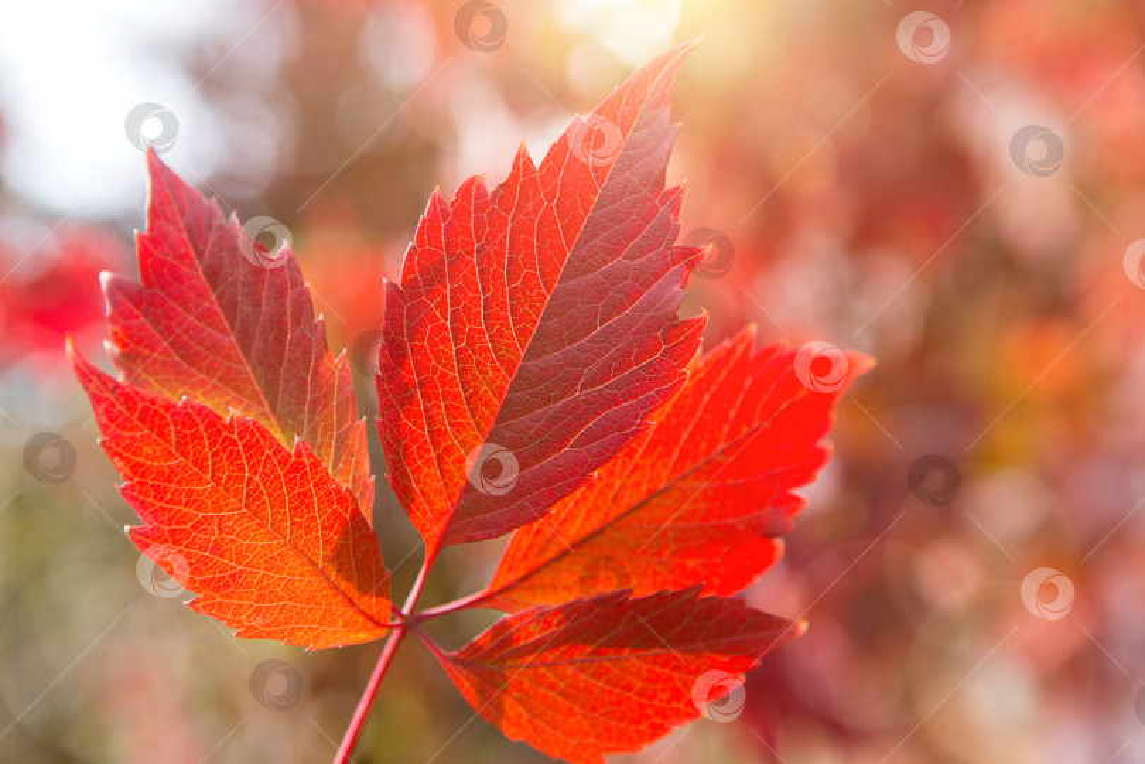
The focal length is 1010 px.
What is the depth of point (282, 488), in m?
0.150
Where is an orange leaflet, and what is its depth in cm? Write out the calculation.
Pixel: (539, 323)
Edges: (429, 552), (683, 47)
Span in pixels = √((683 - 429)² + (552 - 47)²) = 565 px
Physical span ≈ 8.5 cm
Distance from the camera = focal length · physical span / span in pixels = 1010 · 8.5 / 565 = 15.2 cm
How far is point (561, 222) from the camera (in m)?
0.150
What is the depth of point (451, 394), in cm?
15.6
